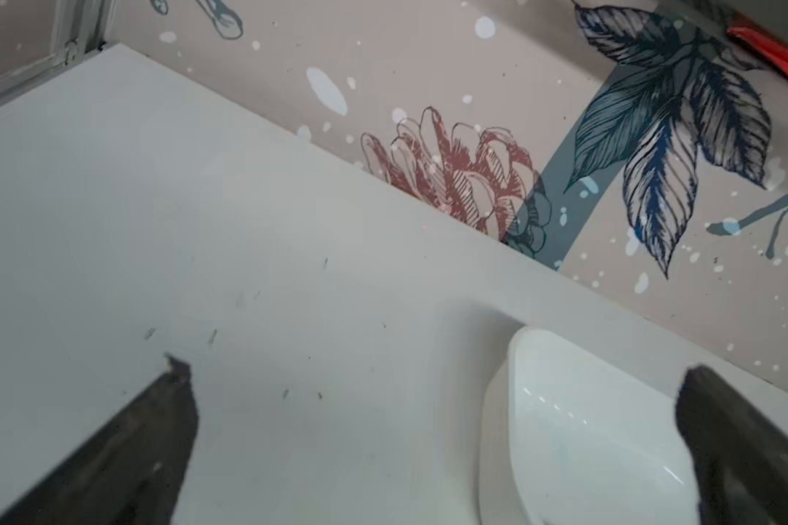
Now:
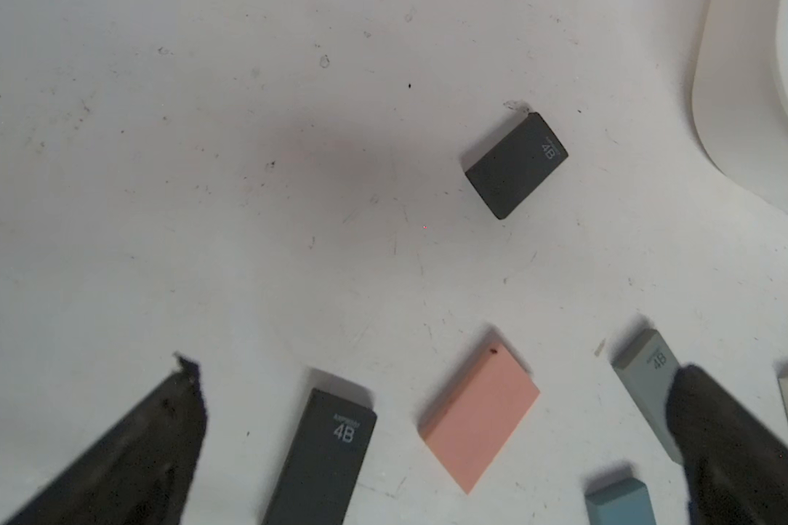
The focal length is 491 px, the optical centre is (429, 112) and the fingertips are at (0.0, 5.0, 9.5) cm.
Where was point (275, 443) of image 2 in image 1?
out of view
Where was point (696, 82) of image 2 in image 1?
[480, 488]
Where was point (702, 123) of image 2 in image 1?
out of view
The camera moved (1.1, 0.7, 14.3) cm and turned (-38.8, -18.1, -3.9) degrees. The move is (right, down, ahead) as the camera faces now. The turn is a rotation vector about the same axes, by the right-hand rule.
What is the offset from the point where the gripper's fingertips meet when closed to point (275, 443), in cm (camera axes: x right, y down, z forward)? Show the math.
In image 1: out of view, so can't triangulate
Estimated depth: about 17.5 cm
Right of the camera: about -5.5 cm
Down from the camera: about 11.1 cm
Offset = (right, down, depth) - fingertips = (-5.5, 11.1, 17.5) - (0.0, 5.0, 9.5) = (-5.5, 6.1, 8.0) cm
Between the fingers? no
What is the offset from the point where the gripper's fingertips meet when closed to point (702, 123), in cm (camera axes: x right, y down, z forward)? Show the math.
In image 1: out of view, so can't triangulate
Estimated depth: about 24.7 cm
Right of the camera = (x - centre x) * depth / focal length = (702 - 429) * 24.7 / 491 = 13.7 cm
Down from the camera = (y - centre y) * depth / focal length = (123 - 112) * 24.7 / 491 = 0.6 cm
Offset = (right, down, depth) - fingertips = (13.7, 0.6, 24.7) - (0.0, 5.0, 9.5) = (13.7, -4.4, 15.2) cm
Between the fingers? no
